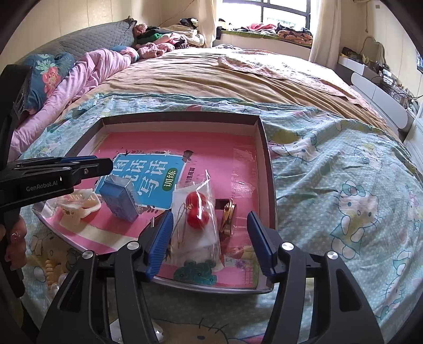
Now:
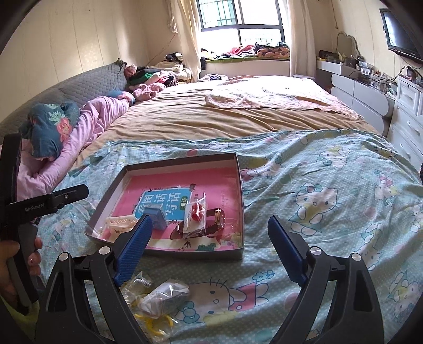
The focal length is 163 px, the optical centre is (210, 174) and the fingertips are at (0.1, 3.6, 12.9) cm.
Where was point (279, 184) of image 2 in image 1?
[318, 175]
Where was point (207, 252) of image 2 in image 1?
[209, 292]
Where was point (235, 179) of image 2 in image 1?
[254, 155]
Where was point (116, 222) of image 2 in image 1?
[68, 198]
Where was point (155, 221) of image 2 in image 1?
[117, 207]
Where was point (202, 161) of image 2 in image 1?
[207, 120]
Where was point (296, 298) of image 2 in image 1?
out of view
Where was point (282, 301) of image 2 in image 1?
out of view
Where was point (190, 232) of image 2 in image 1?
[182, 243]
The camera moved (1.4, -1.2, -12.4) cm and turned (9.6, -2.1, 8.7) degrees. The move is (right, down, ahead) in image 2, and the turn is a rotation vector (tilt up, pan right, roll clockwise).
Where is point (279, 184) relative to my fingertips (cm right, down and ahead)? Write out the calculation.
Match in image 1: (318, 175)
Lens distortion: too large to triangulate
Depth by eye ≈ 29.5 cm
Right of the camera ≈ 13.4 cm
Down from the camera ≈ 2.1 cm
From the fingertips = (right, down, depth) - fingertips = (13.4, 2.1, 29.5) - (0.1, 3.6, 12.9) = (13.3, -1.5, 16.6) cm
Between the fingers? no
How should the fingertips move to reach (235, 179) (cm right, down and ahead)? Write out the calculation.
Match in image 1: (254, 155)
Lens distortion: small
Corrected for the turn = (254, 155) rotated by (-9.6, 2.1, -8.7) degrees = (259, 175)
Shift in x = 259 - 235 = 24 px
Pixels from centre = 259 - 210 = 49 px
Depth = (focal length * move right - pixels from centre * move ahead) / shift = (163 * 1.4 - 49 * (-12.4)) / 24 = (228.2 - (-607.6)) / 24 = 835.8 / 24 = 34.8 cm
Right of the camera ≈ 5.5 cm
Down from the camera ≈ 1.2 cm
From the fingertips = (right, down, depth) - fingertips = (5.5, 1.2, 34.8) - (0.1, 3.6, 12.9) = (5.4, -2.4, 21.9) cm
Between the fingers? no
